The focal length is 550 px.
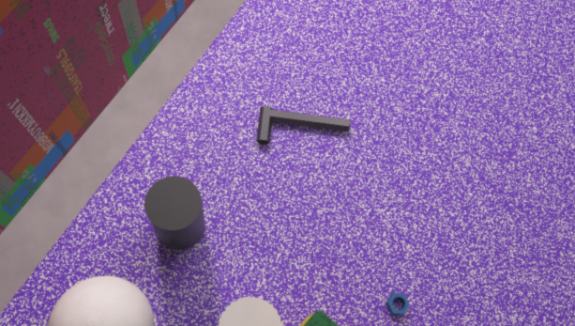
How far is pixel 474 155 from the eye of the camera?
0.41m

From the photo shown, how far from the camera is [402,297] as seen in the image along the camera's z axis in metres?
0.36

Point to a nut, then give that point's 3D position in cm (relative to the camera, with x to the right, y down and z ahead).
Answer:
(401, 299), at (7.6, 9.0, 36.4)

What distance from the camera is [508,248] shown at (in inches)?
15.28

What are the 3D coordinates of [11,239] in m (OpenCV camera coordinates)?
(-0.482, 0.133, 0.981)

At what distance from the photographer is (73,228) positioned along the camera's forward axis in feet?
1.19

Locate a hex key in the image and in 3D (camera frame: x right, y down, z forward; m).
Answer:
(295, 119), at (0.006, -0.031, 0.396)

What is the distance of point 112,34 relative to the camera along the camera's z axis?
3.136 ft

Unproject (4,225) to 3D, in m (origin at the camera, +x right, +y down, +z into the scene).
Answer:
(-0.492, 0.110, 0.978)

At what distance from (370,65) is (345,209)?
0.390ft

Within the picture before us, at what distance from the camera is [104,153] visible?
3.453ft

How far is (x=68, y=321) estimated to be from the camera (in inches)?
11.48

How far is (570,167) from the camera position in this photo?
0.42 metres

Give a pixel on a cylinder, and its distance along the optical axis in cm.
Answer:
(175, 212), 31.5 cm
